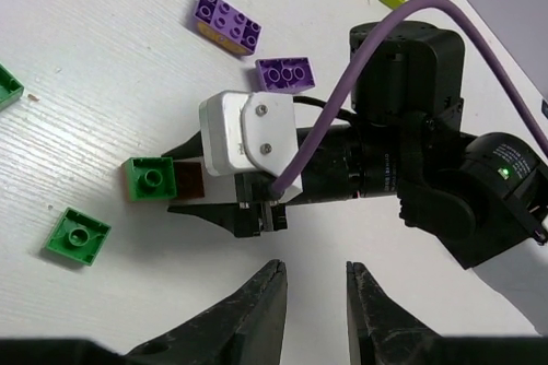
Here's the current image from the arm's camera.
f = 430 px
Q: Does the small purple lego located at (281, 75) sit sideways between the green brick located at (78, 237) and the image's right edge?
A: yes
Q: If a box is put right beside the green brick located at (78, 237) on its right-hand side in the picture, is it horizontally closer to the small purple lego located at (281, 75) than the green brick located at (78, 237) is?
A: yes
